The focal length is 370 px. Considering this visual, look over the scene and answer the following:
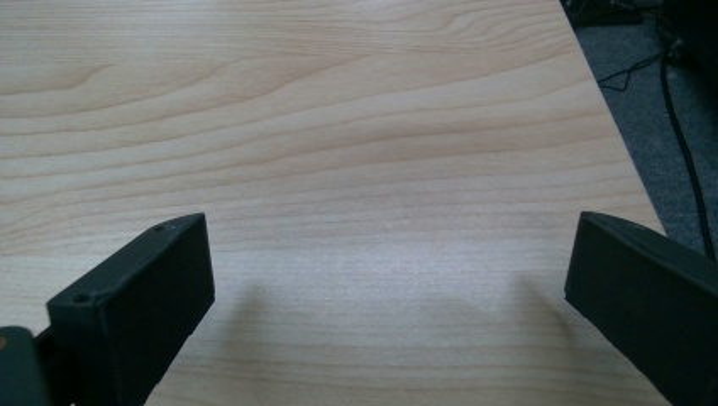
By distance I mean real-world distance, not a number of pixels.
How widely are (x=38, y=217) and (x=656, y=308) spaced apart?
0.170 meters

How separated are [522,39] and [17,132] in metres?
0.205

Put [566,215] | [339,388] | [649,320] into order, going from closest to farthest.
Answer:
[649,320]
[339,388]
[566,215]

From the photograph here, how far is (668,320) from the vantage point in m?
0.063

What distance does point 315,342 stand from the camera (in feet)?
0.332

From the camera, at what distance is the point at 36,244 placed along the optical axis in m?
0.117

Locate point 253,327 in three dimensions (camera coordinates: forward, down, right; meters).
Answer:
(0.103, 0.035, -0.030)

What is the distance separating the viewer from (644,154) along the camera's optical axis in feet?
2.899

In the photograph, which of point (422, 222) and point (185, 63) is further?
point (185, 63)

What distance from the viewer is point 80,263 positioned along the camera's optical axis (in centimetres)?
11.3

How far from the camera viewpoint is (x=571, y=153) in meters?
0.128

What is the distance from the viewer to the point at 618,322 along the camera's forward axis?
73mm

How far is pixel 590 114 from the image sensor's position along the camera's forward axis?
0.136 metres

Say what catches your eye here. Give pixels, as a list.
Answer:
- dark cable [683, 142]

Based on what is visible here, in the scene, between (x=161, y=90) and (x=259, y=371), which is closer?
(x=259, y=371)

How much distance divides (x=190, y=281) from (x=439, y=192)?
0.080 meters

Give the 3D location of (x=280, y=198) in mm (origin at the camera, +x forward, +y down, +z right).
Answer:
(123, -1, -26)
